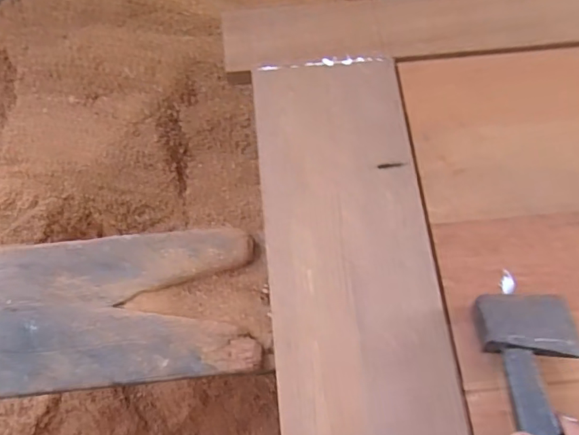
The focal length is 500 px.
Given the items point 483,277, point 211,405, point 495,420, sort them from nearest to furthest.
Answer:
point 495,420 → point 483,277 → point 211,405

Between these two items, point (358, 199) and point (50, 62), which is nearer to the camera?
point (358, 199)

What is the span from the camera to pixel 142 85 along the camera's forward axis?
0.882m

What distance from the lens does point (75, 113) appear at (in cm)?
93.5

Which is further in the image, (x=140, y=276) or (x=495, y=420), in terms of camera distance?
(x=140, y=276)

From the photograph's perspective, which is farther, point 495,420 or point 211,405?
point 211,405

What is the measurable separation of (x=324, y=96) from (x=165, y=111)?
1.079ft

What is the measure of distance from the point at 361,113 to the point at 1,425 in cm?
101.9

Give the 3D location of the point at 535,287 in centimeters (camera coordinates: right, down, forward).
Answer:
(29.1, 8.1, 60.8)

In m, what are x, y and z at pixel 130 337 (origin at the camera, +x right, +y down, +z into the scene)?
(-0.197, 0.147, 0.621)

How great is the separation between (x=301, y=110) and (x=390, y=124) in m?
0.121

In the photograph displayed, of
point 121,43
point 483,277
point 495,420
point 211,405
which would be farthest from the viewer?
point 211,405

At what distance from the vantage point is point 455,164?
2.165ft

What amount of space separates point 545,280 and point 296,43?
1.483ft

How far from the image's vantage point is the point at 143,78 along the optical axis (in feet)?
2.894

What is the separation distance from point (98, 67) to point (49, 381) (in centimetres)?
56.2

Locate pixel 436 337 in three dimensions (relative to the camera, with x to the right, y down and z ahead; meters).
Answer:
(0.166, 0.135, 0.584)

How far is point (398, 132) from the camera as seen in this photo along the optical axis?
672 millimetres

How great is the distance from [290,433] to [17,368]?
1.109ft

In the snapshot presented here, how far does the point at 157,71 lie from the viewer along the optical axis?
884 mm

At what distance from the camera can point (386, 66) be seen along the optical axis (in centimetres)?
70.0

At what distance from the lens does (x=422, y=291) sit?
59.5 centimetres

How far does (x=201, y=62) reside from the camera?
0.892m
